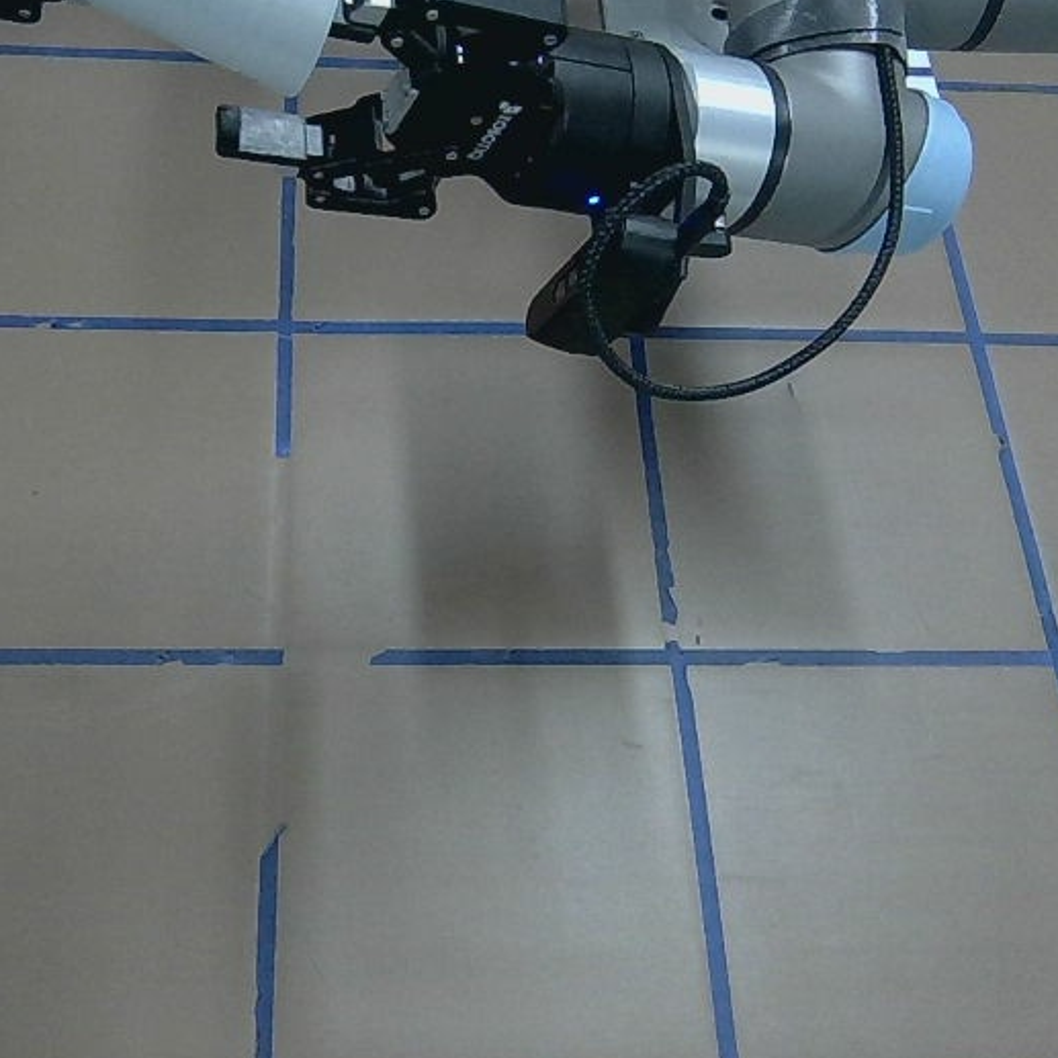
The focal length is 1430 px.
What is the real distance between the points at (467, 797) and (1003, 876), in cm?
30.6
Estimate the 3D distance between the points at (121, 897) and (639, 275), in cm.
45.9
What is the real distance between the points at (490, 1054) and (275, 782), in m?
0.185
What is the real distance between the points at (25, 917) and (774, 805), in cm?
42.5
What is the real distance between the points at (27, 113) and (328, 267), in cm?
25.9
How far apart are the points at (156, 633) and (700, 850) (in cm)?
34.1
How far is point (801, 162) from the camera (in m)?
0.597
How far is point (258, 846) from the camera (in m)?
0.796
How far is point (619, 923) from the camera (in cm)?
78.4
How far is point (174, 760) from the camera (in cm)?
81.8
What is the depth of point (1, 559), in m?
0.874
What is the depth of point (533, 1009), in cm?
76.2
